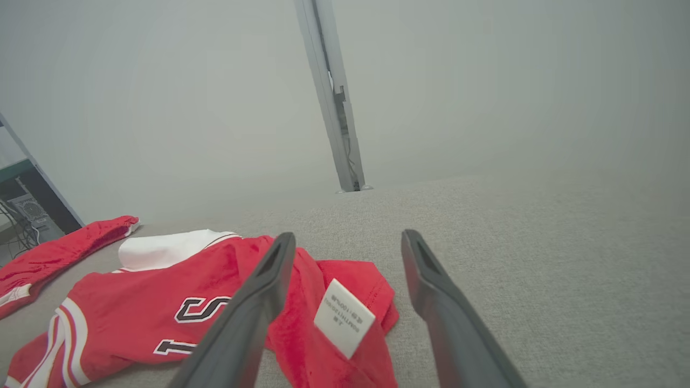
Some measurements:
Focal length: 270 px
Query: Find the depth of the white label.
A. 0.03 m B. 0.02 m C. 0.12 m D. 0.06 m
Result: C
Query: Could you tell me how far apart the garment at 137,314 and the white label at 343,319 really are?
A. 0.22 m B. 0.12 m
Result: A
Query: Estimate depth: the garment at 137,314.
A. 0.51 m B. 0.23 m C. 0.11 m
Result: B
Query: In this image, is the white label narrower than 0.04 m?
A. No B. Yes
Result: B
